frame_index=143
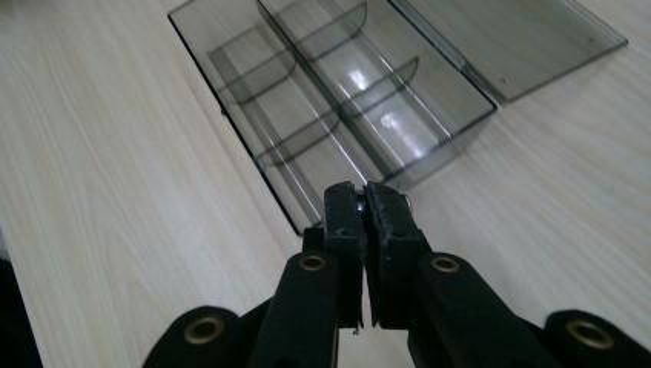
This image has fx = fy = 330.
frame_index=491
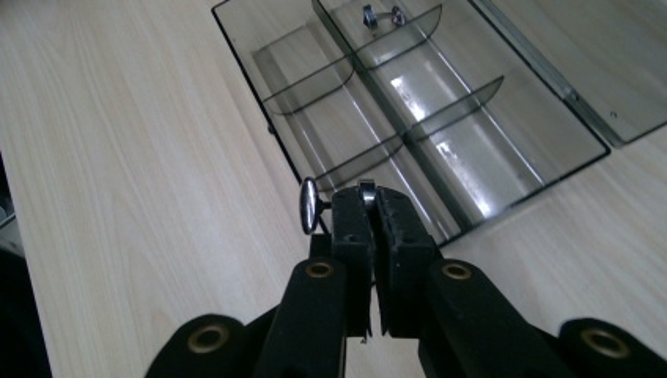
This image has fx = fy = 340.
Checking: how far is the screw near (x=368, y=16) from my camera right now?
21.7 centimeters
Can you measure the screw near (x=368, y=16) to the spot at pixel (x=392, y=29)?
2.0 centimeters
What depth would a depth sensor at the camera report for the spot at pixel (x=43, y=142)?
25.0 centimeters
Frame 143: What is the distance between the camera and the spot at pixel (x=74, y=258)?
22.8 centimeters
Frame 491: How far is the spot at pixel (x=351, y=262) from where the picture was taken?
7.6 centimeters
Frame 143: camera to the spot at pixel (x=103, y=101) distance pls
26.7 centimeters
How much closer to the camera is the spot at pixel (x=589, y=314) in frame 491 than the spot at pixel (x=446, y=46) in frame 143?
7.4 centimeters
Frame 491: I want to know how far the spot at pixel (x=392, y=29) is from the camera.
22.8 centimeters
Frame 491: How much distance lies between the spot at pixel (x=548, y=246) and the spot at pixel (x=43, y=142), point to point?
33.9 centimeters
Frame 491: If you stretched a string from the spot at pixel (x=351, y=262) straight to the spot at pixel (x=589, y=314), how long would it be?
15.7 centimeters
